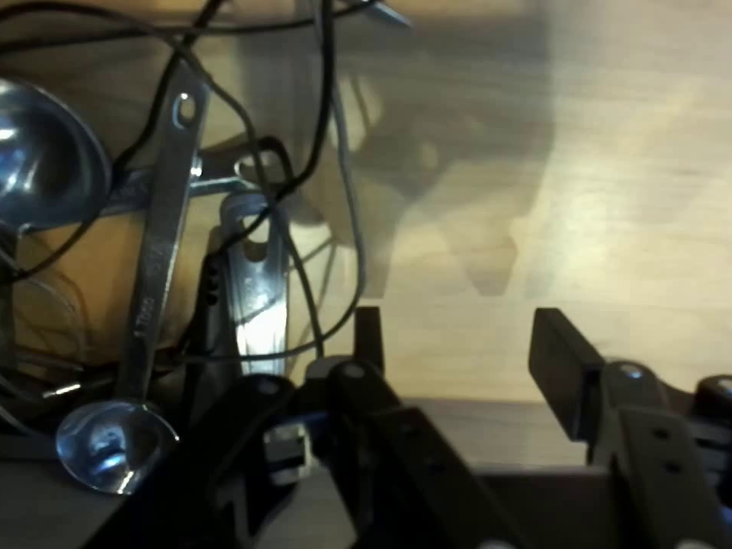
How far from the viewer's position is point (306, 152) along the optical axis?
0.160 meters

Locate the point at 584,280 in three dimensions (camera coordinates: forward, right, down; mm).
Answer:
(184, 71, 2)

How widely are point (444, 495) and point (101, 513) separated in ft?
0.521

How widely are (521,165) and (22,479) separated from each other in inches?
7.75

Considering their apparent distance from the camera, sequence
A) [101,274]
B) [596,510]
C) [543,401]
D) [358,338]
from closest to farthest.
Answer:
[596,510], [358,338], [101,274], [543,401]

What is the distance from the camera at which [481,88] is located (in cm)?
15.3

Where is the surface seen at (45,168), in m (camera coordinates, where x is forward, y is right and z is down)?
(0.153, -0.089, -0.029)

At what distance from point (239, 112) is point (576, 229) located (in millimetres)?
107

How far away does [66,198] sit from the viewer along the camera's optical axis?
0.157 m

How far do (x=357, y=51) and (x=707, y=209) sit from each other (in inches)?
4.52

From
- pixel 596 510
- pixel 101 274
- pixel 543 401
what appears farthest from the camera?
pixel 543 401

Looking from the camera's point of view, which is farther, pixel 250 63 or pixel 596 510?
pixel 250 63

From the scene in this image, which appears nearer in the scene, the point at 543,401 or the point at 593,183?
the point at 593,183

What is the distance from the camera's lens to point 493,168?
16.4 centimetres

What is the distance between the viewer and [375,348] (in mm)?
138

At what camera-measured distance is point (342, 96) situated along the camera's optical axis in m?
0.153

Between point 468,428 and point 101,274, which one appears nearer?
point 101,274

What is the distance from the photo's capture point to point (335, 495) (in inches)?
8.09

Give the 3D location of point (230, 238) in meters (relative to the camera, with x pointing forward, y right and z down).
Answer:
(0.170, -0.041, -0.011)

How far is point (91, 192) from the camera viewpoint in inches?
6.14

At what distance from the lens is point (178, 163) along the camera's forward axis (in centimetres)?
15.3

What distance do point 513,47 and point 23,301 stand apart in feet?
0.539

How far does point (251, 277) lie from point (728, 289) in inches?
6.12
